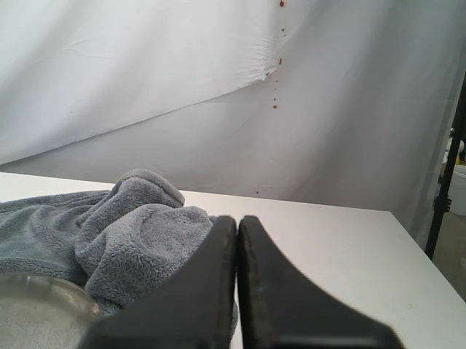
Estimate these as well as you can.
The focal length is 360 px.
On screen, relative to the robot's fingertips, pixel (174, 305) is lower.
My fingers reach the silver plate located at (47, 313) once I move 19.5 centimetres left, 21.2 centimetres down and 20.4 centimetres forward.
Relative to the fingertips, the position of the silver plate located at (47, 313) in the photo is lower.
